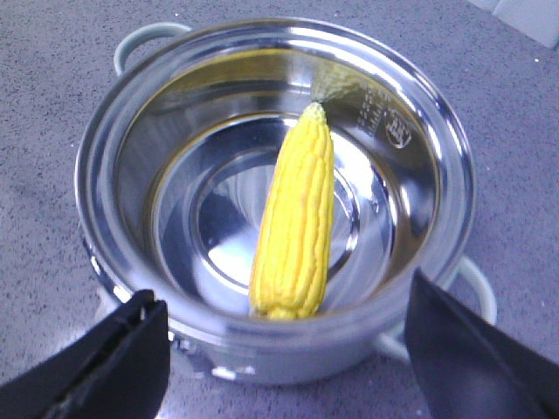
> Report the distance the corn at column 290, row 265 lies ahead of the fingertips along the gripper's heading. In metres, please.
0.137 metres.
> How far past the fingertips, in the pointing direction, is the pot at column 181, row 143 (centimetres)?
23.1 centimetres.
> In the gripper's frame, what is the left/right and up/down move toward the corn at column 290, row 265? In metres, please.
Right: 0.004 metres, down: 0.061 metres.
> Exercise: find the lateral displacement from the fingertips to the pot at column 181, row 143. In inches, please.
Left: 3.1 inches.
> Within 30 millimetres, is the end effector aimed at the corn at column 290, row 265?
No.
